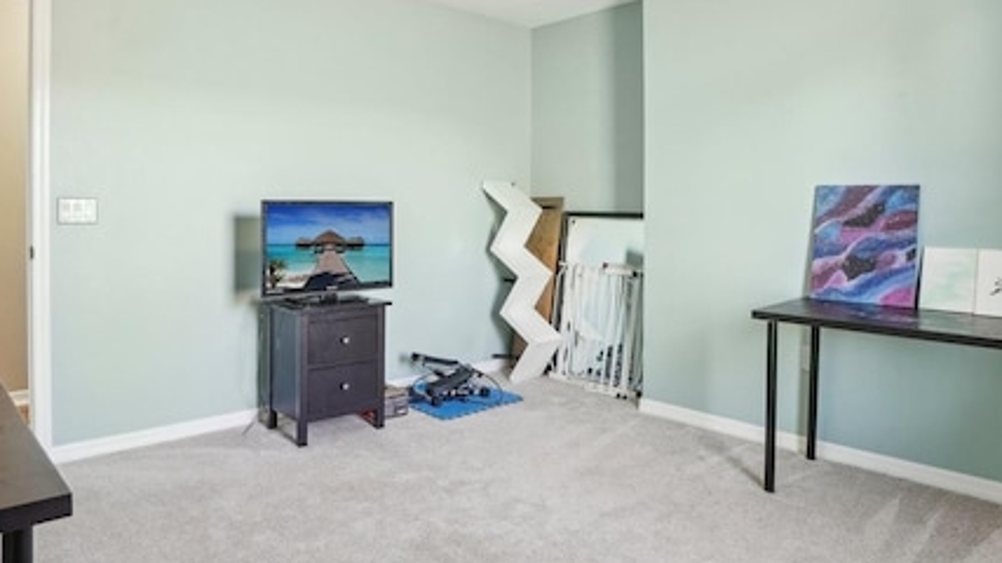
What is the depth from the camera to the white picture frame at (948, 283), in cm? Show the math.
Edge pixels: (948, 247), (948, 312)
Physical size across the line of sight ≈ 27.1 cm
Size in pixels = 312 − 247 = 65 px
Focal length ≈ 690 px
Depth = focal length × physical size / size in pixels = 690 × 27.1 / 65 = 287.7 cm
